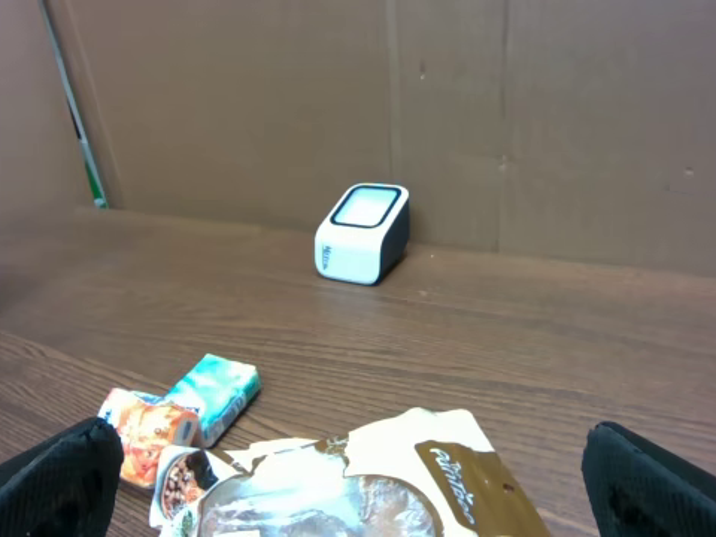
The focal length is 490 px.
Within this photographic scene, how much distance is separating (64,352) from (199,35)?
510mm

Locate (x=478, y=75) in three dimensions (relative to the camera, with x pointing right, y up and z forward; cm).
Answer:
(14.1, 22.7, 56.6)

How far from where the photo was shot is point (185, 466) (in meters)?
0.302

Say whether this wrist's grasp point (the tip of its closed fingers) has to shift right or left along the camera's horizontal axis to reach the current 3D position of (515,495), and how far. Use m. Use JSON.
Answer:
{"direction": "right", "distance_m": 0.096}

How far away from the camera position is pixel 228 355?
465 millimetres

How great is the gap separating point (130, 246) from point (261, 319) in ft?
1.206

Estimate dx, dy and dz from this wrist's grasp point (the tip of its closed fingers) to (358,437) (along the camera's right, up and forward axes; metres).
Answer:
(0.001, -0.075, 0.219)

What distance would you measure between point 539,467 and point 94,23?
3.131 feet

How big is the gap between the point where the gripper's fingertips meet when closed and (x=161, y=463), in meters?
0.254

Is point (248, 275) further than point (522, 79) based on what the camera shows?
Yes

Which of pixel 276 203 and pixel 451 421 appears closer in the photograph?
pixel 451 421

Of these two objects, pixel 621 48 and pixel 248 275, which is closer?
pixel 621 48

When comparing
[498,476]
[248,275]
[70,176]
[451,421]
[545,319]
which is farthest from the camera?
[70,176]

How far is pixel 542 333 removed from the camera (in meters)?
0.458

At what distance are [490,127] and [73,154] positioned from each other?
0.899 m

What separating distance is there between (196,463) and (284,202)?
52.9cm

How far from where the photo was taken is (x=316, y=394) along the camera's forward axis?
0.403 metres

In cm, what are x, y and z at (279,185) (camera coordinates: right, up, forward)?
(-12.5, 13.3, 77.5)

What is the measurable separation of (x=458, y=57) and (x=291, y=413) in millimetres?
442

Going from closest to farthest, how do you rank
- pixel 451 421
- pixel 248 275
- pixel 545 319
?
pixel 451 421 < pixel 545 319 < pixel 248 275

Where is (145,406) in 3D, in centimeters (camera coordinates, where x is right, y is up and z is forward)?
(-14.6, -9.5, 33.2)

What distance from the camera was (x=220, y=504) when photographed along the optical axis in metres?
0.280

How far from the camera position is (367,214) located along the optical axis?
1.942 feet

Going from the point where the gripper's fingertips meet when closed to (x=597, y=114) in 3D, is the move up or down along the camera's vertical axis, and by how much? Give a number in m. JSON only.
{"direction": "up", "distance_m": 0.203}

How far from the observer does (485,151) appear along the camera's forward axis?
59.7 centimetres

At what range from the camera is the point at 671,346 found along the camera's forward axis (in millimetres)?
423

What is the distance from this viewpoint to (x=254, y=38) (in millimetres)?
690
